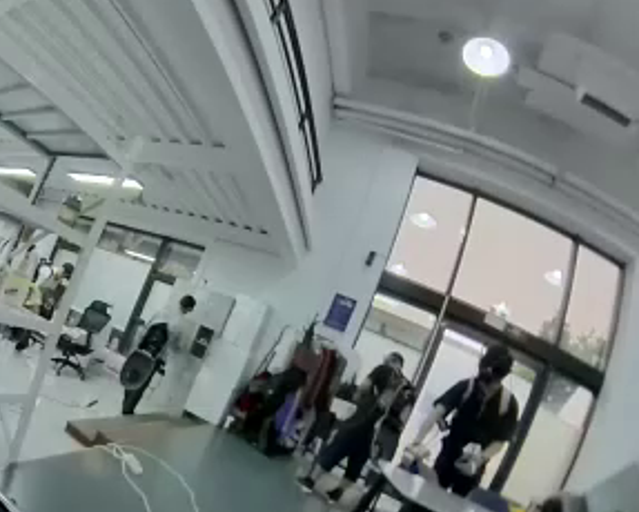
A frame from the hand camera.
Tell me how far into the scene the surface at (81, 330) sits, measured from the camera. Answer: 3.738 metres
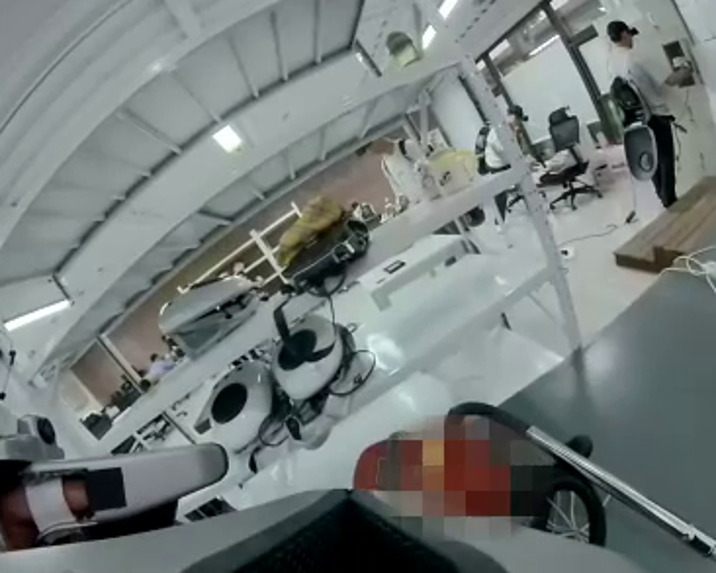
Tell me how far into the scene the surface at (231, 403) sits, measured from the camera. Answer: 1.037 metres
